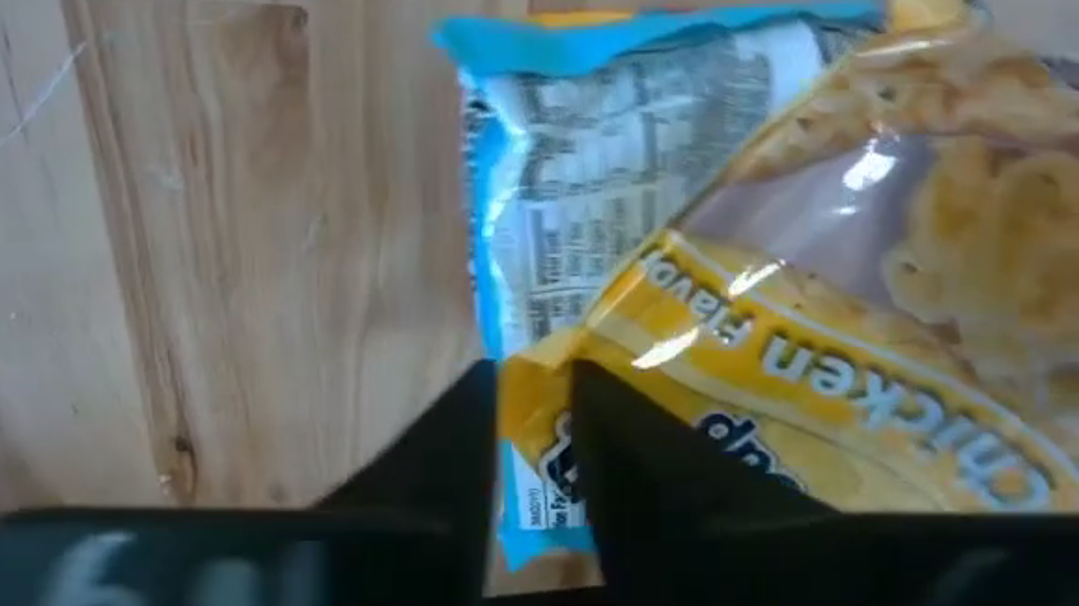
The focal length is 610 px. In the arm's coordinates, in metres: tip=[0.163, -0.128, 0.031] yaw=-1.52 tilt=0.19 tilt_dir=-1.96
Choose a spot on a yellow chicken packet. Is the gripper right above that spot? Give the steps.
Yellow chicken packet: at (820, 373)
Where the gripper would land: (541, 390)
Error right in the image: about 0.042 m
Error up in the image: about 0.008 m
Image right, in the arm's axes = (cos(yaw), sin(yaw)) = (cos(-1.52), sin(-1.52)) = (0.051, -0.999)
Image up, in the arm's axes = (-sin(yaw), cos(yaw)) = (0.999, 0.051)
Move = error right * image right + error up * image up = 0.042 * (0.051, -0.999) + 0.008 * (0.999, 0.051) = (0.010, -0.042) m
Goal = tip + move = (0.163, -0.128) + (0.010, -0.042) = (0.173, -0.170) m
Length of the move = sqrt(0.010^2 + (-0.042)^2) = 0.043 m
Lined up (within 0.02 m)? 0.043 >= 0.02, so no
